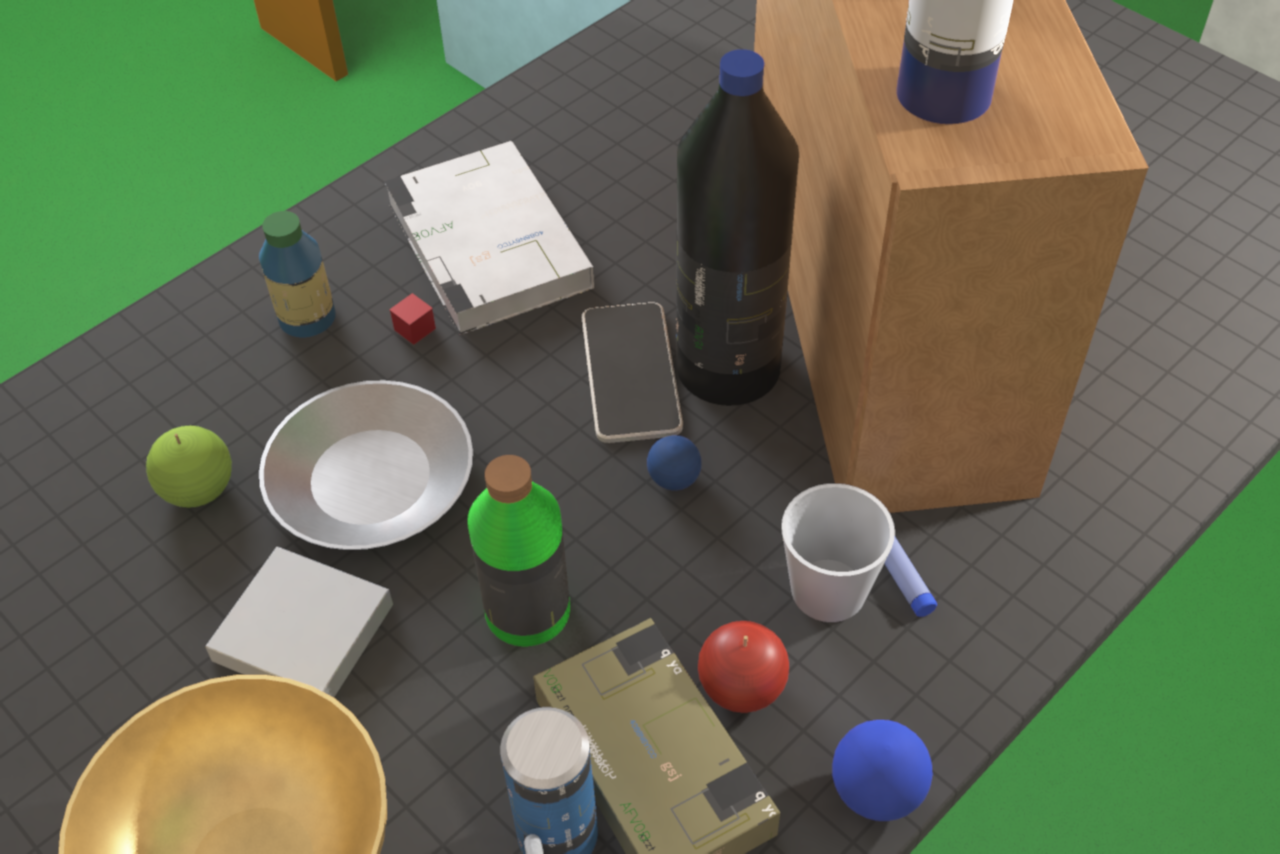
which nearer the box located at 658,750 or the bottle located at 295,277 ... The box.
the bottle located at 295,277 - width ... 4.9 cm.
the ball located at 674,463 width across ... 4.2 cm.
